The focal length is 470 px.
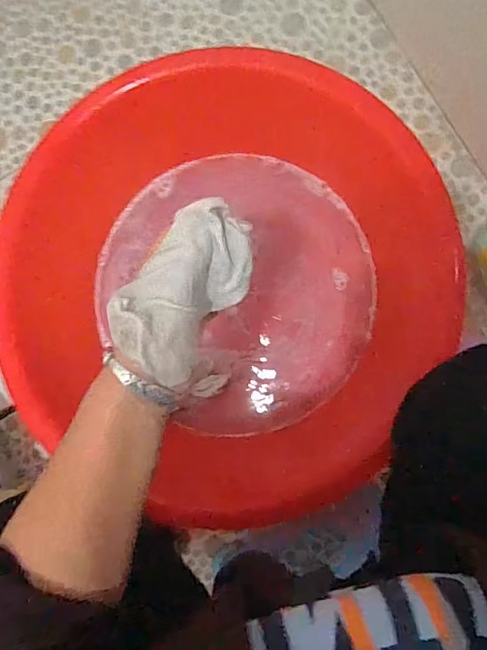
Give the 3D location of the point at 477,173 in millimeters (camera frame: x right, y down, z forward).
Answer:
(337, -219, 667)

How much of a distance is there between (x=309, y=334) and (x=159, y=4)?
1.875 ft

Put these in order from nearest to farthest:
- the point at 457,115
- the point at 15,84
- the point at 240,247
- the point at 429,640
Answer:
the point at 429,640, the point at 240,247, the point at 457,115, the point at 15,84

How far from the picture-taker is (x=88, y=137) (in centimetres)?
59.5

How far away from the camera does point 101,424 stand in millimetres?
299

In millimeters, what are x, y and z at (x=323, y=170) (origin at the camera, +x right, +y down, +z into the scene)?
(116, -223, 676)

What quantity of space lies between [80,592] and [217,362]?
0.45 meters

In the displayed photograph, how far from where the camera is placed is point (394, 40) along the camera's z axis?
695 millimetres

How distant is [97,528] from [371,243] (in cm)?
52.6

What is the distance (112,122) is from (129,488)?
47.9cm

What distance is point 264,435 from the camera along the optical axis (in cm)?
69.3

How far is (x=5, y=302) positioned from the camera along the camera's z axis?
58.1cm

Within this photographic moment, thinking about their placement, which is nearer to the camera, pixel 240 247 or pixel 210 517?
pixel 240 247

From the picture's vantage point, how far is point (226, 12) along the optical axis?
2.388ft

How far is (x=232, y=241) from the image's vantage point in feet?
1.07

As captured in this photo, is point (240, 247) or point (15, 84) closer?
point (240, 247)

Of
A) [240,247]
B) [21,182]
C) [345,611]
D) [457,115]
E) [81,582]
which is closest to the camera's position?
[345,611]

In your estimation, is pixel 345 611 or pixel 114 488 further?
pixel 114 488

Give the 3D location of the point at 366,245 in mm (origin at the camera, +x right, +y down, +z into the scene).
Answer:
(178, -115, 675)

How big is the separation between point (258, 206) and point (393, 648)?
23.21 inches

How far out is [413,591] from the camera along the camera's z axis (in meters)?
0.23

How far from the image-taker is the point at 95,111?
57.7 centimetres

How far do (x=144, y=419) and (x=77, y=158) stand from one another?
431mm
